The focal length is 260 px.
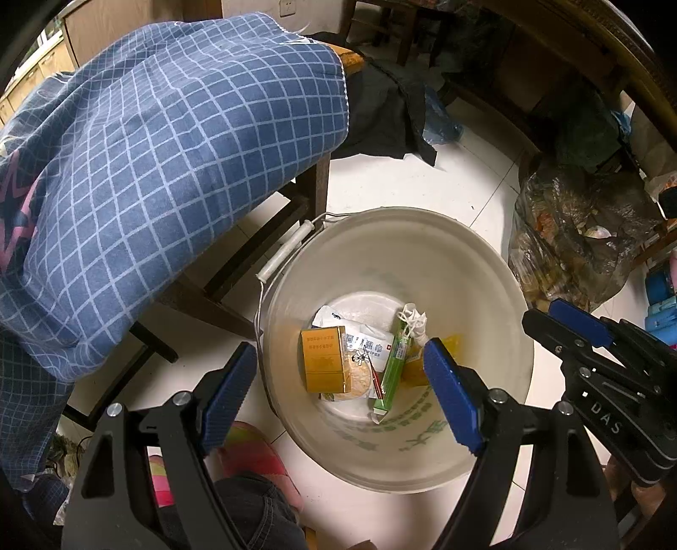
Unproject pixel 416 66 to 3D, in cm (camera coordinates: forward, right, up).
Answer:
(102.4, 41.9, 117.6)

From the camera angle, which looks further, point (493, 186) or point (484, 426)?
point (493, 186)

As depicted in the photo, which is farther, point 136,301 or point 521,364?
point 521,364

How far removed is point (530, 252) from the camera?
0.551 m

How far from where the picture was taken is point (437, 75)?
100.5cm

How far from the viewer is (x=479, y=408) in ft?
0.217

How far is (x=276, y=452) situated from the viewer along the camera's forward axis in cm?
43.0

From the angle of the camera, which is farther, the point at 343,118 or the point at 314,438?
the point at 314,438

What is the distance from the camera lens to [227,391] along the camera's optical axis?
0.081 metres

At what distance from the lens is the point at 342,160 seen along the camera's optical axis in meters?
0.698

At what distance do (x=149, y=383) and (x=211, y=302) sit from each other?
1.293 ft

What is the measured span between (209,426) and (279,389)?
120mm

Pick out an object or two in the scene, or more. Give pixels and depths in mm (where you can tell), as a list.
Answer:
- pink slipper (250, 453)
- yellow scrap (416, 368): 351 mm
- blue checked cloth (169, 148): 89 mm
- white bucket (423, 262): 308 mm
- gold box (324, 364): 329 mm
- green tube (393, 368): 365 mm

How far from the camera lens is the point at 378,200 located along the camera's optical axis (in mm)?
661

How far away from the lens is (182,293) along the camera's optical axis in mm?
206

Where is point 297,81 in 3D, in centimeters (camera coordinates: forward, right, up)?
(11.8, -2.6, 11.7)

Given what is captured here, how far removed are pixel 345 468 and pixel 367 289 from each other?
27.8cm

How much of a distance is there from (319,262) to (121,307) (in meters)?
0.193
